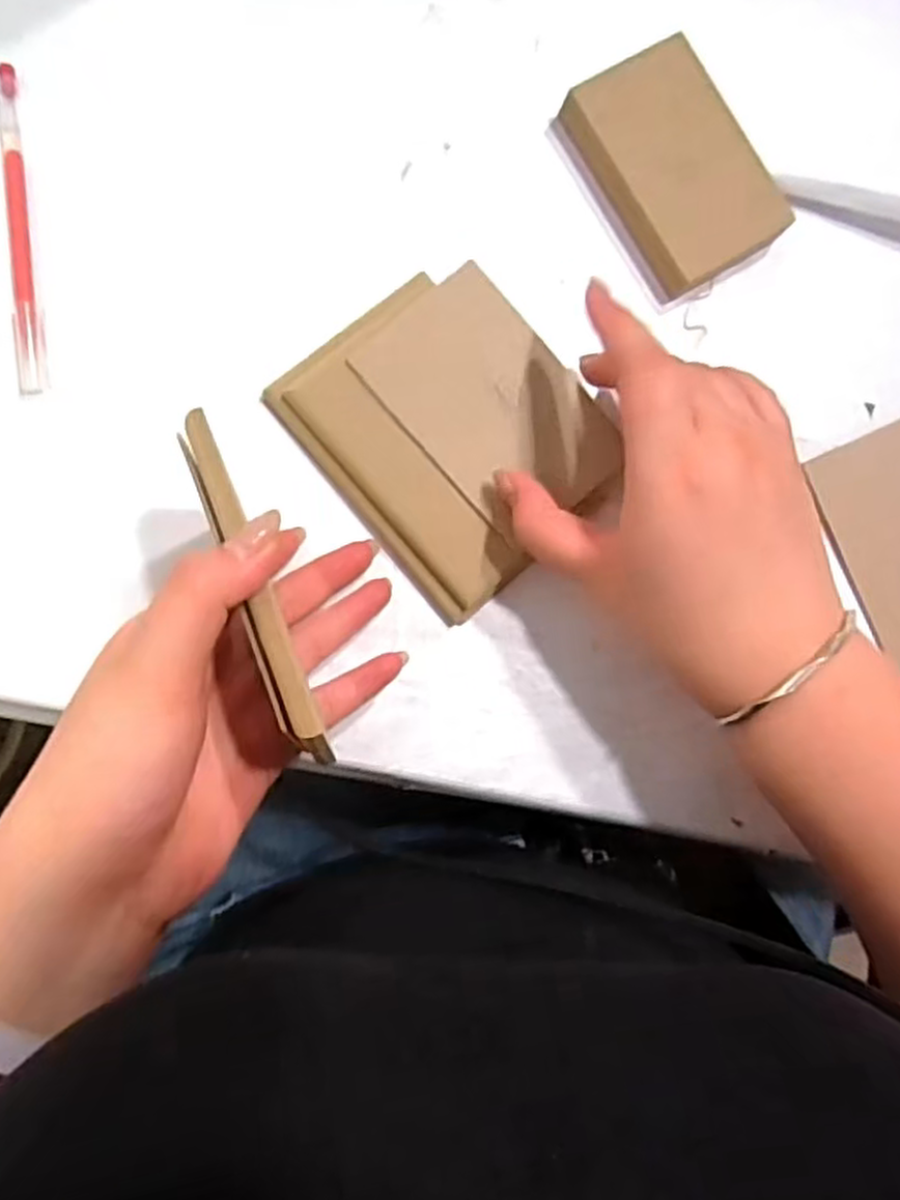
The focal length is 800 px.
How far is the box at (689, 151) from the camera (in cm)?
39.1
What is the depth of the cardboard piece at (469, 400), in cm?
35.8
